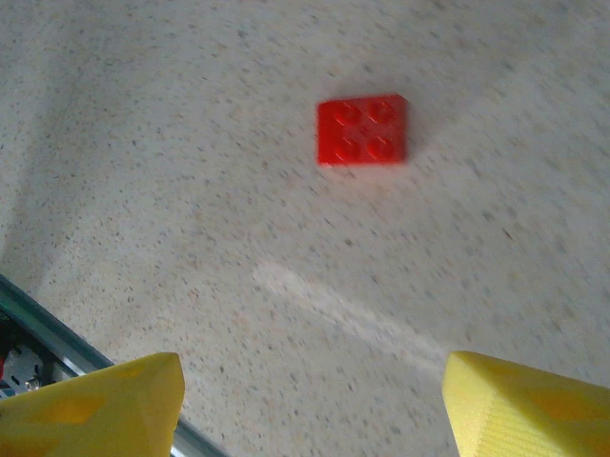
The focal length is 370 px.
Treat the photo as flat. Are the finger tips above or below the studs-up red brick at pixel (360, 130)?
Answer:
In the photo, the finger tips are below the studs-up red brick at pixel (360, 130).
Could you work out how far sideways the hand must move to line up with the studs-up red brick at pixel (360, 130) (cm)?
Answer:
Looks like 2.3 cm right.
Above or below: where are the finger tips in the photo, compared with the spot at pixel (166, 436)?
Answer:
In the photo, the finger tips are above the spot at pixel (166, 436).
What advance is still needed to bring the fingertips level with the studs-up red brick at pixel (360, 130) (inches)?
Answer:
It's 4.3 in.
